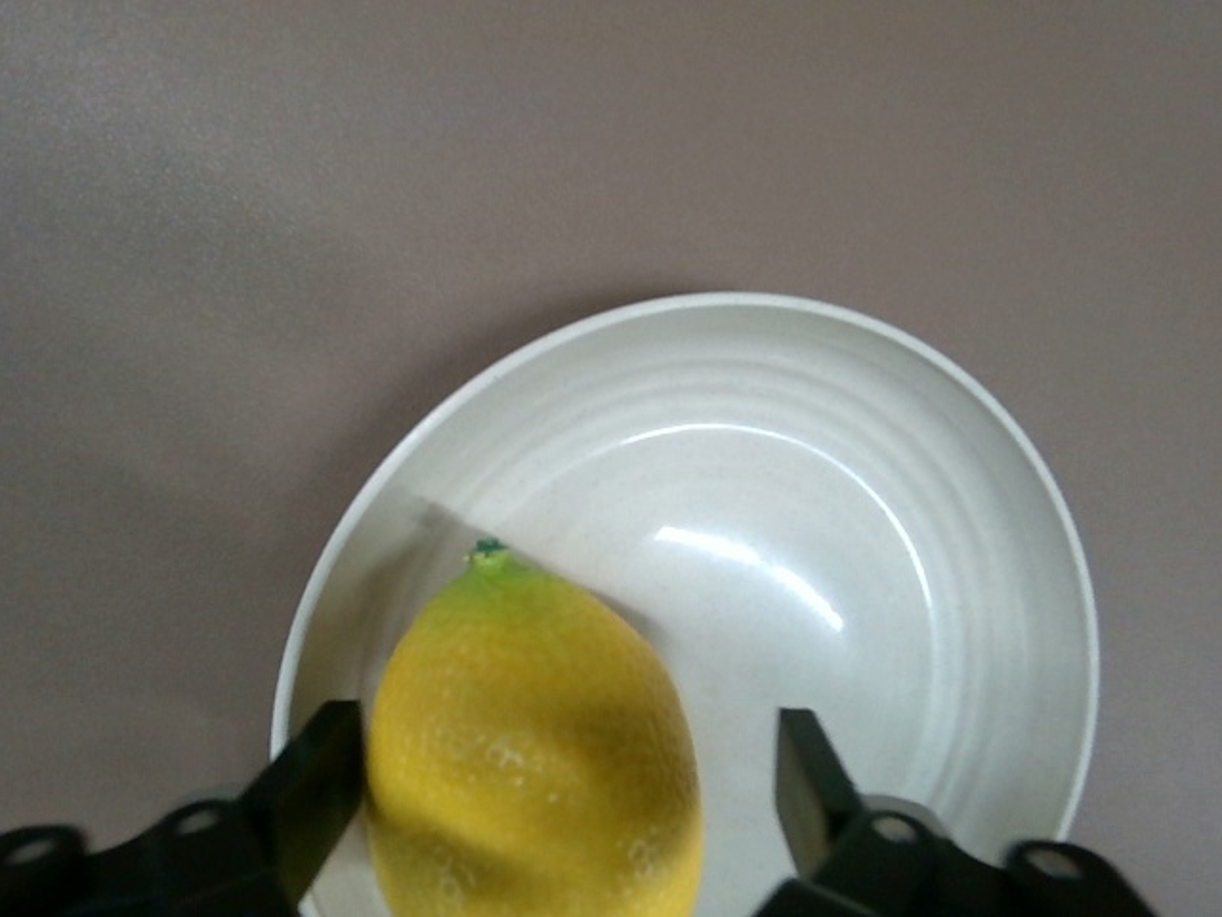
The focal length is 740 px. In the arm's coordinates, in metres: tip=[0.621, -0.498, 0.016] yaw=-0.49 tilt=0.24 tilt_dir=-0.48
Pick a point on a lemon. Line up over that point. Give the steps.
Lemon: at (533, 734)
Where the gripper would land: (570, 746)
Error right in the picture ≈ -0.013 m
Error up in the picture ≈ 0.022 m
Picture right, in the arm's axes = (cos(yaw), sin(yaw)) = (cos(-0.49), sin(-0.49)) = (0.882, -0.471)
Picture up, in the arm's axes = (-sin(yaw), cos(yaw)) = (0.471, 0.882)
Move = error right · picture right + error up · picture up = -0.013 · (0.882, -0.471) + 0.022 · (0.471, 0.882) = (-0.001, 0.026) m
Target = tip + move = (0.621, -0.498) + (-0.001, 0.026) = (0.620, -0.472) m
Distance to move = √((-0.001)² + 0.026²) = 0.026 m
Lined up before moving (within 0.02 m)? 0.026 ≥ 0.02, so no
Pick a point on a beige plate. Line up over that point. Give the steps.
Beige plate: at (917, 554)
Where the gripper would land: (570, 746)
Error right in the picture ≈ 0.092 m
Error up in the picture ≈ 0.036 m
Picture right, in the arm's axes = (cos(yaw), sin(yaw)) = (cos(-0.49), sin(-0.49)) = (0.882, -0.471)
Picture up, in the arm's axes = (-sin(yaw), cos(yaw)) = (0.471, 0.882)
Move = error right · picture right + error up · picture up = 0.092 · (0.882, -0.471) + 0.036 · (0.471, 0.882) = (0.098, -0.012) m
Target = tip + move = (0.621, -0.498) + (0.098, -0.012) = (0.719, -0.510) m
Distance to move = √(0.098² + (-0.012)²) = 0.099 m
Lined up before moving (within 0.02 m)? 0.099 ≥ 0.02, so no
